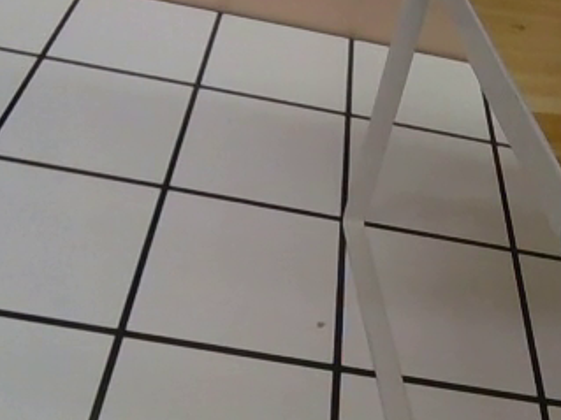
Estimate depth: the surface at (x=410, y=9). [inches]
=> about 11.6 inches
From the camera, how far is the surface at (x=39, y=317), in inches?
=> about 12.3 inches
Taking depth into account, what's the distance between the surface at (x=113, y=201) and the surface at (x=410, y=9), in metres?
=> about 0.180 metres
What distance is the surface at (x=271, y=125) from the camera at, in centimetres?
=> about 44.2 centimetres
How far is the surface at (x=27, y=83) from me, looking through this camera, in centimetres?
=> about 43.6 centimetres
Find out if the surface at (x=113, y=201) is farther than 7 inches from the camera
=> yep
